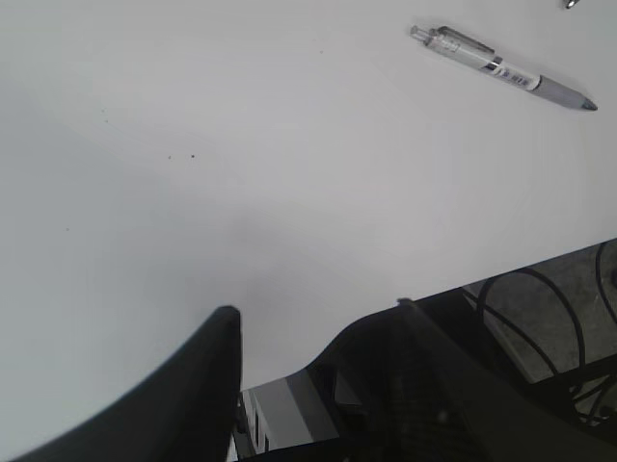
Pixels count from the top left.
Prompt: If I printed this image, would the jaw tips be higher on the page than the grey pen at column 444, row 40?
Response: no

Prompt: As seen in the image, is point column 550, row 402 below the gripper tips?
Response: yes

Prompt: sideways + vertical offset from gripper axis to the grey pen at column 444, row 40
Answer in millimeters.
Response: right 80 millimeters, up 68 millimeters

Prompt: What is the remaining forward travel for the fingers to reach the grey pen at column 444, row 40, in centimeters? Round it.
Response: 21 centimeters

